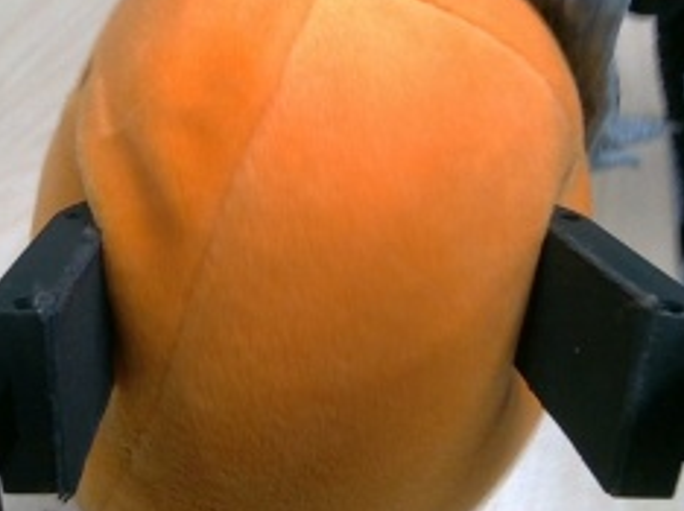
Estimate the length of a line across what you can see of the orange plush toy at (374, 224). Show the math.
Actual span ≈ 5.9 cm
Edges: (100, 224), (545, 224)
Span in pixels = 545 - 100 = 445 px
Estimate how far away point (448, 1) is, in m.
0.08
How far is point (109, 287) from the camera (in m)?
0.08
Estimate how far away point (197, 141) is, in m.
0.08
